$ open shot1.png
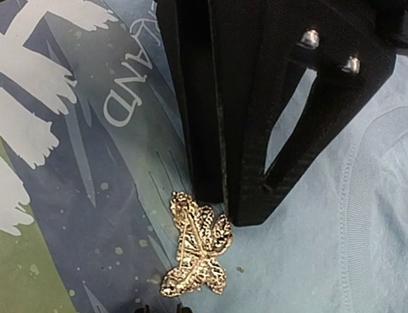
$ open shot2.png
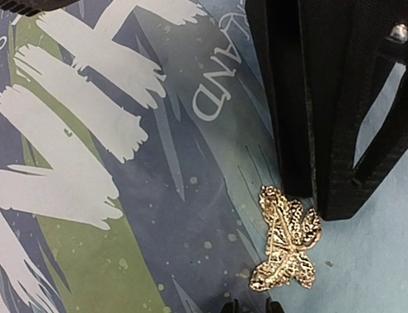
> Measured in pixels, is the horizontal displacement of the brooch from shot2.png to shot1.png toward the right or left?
Left
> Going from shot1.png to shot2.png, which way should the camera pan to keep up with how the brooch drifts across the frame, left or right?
Right
